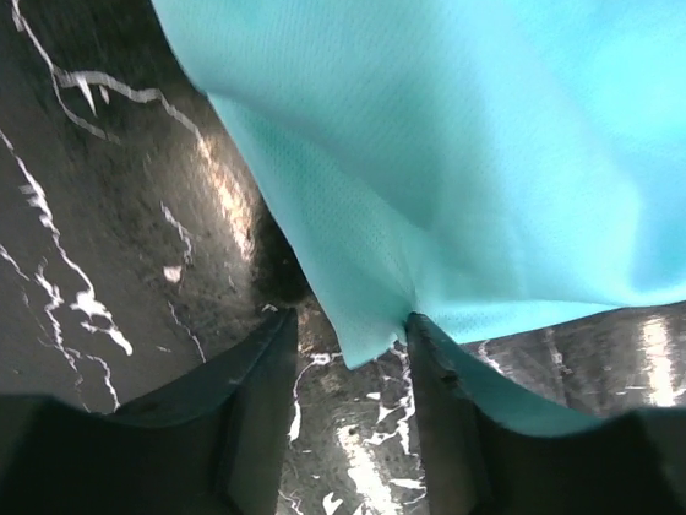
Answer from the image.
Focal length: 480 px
Operator: Depth of pixel (140, 53) from the viewer?
Robot: Close to 13.1 centimeters.
Operator: Pixel (319, 48) is how far from the camera?
Robot: Roughly 10.8 centimeters.
Operator: Who's farther from the camera here, pixel (379, 476) or pixel (277, 183)?
Robot: Pixel (379, 476) is farther.
Operator: camera to pixel (157, 205) distance pls
Robot: Around 14.7 centimeters.
Operator: How distant is pixel (140, 53) from pixel (157, 205)?
Robot: Straight line: 4.3 centimeters.
